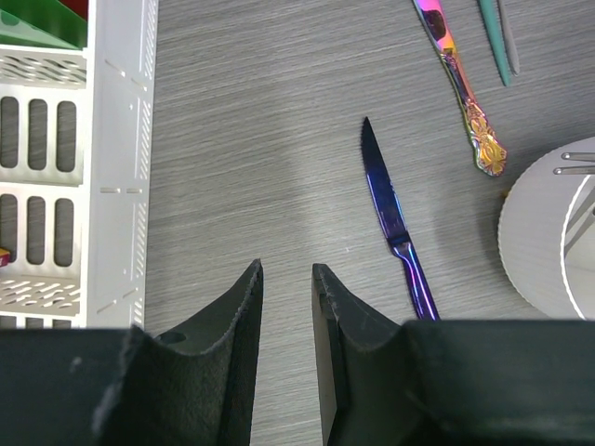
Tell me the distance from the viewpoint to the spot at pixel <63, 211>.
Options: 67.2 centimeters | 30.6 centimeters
30.6 centimeters
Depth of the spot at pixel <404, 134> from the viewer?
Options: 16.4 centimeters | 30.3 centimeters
30.3 centimeters
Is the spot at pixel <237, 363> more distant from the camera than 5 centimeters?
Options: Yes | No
Yes
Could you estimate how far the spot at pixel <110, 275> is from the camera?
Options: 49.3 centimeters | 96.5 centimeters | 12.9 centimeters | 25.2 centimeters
25.2 centimeters
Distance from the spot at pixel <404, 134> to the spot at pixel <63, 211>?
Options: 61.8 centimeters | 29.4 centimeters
29.4 centimeters
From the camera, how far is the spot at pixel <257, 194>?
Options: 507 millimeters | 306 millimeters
306 millimeters
